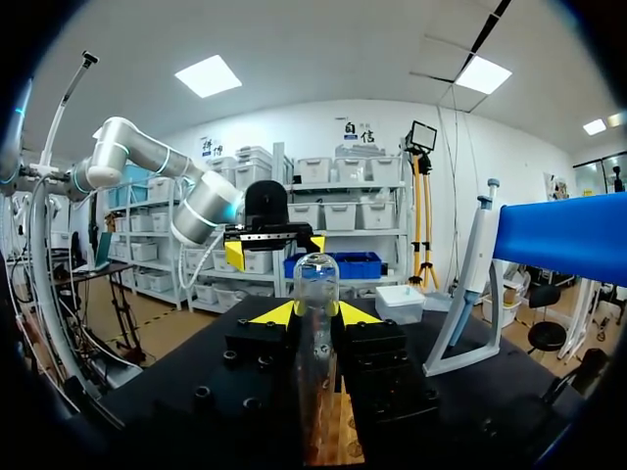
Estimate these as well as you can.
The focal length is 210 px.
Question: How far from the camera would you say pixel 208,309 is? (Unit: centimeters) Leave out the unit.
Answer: 196.2

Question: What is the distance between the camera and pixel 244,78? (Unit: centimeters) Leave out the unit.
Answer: 175.7

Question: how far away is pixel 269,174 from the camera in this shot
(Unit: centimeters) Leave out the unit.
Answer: 212.7

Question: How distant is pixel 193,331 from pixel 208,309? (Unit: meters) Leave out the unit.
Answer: 0.423

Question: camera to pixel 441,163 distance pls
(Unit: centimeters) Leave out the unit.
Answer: 215.7

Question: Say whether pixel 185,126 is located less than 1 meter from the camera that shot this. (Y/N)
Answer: N.

